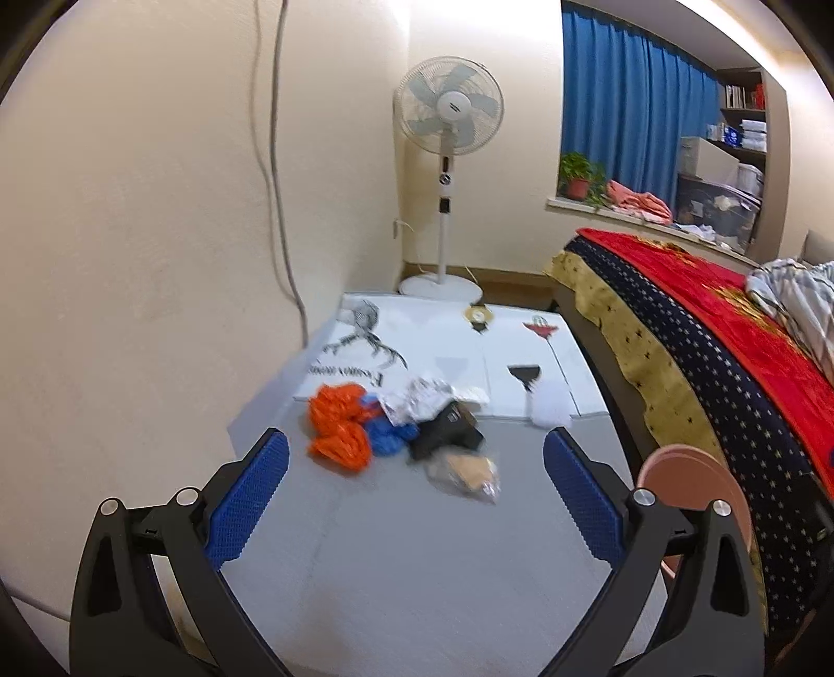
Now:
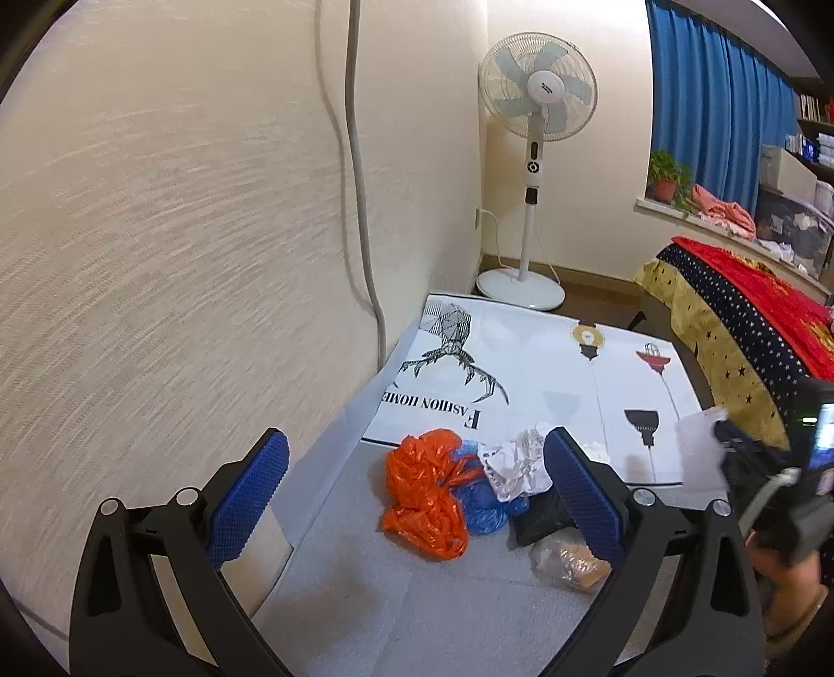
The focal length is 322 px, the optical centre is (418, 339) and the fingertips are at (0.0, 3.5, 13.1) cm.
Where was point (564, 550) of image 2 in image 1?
[449, 461]
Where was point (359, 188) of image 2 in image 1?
[280, 207]
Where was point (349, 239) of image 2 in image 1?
[275, 249]
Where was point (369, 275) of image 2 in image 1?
[291, 275]
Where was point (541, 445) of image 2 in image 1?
[427, 389]
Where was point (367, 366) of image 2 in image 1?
[294, 345]
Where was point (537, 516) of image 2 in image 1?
[426, 438]
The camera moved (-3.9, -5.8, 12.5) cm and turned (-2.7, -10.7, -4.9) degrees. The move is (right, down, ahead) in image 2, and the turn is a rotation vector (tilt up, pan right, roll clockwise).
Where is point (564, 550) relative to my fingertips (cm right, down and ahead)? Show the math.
Same point in image 1: (449, 461)
Lens distortion: too large to triangulate
Depth by eye: about 22.0 cm
Right of the camera: about 13.1 cm
Down from the camera: about 18.9 cm
Offset = (right, down, depth) - fingertips = (13.1, 18.9, 22.0) - (0.0, 3.5, 13.1) = (13.1, 15.4, 8.9) cm
Would closing now pinch that exact spot? no
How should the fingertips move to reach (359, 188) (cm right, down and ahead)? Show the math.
Same point in image 1: (280, 207)
Lens distortion: too large to triangulate
Depth by eye: about 23.9 cm
Right of the camera: about -4.8 cm
Down from the camera: about -12.4 cm
Offset = (right, down, depth) - fingertips = (-4.8, -12.4, 23.9) - (0.0, 3.5, 13.1) = (-4.8, -15.9, 10.8) cm
Would closing now pinch that exact spot? no
